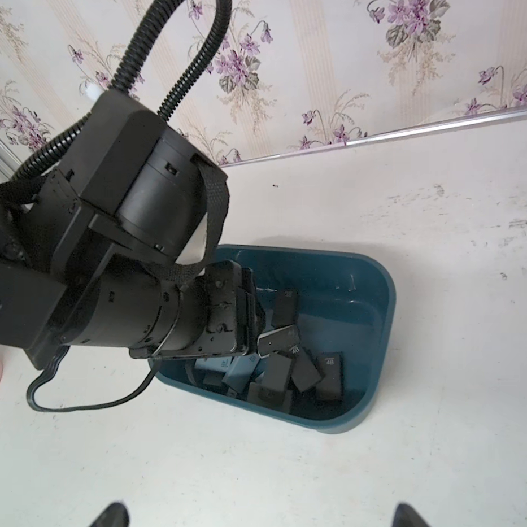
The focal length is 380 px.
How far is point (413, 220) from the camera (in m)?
0.451
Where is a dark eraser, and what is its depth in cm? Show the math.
Pixel: (329, 389)
Edges: (328, 353), (329, 400)
Apparent size = √((329 - 328)² + (400 - 353)²) = 47 px
Physical size ≈ 4.4 cm
Distance from the camera = focal length × physical size / apparent size = 380 × 4.4 / 47 = 35.6 cm
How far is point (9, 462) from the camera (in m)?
0.492
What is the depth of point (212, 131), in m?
0.630
